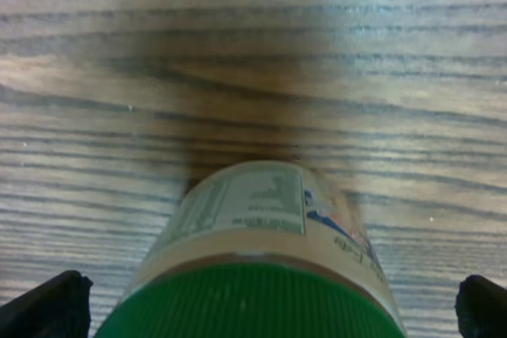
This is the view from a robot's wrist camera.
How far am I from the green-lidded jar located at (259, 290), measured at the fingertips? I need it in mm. 37
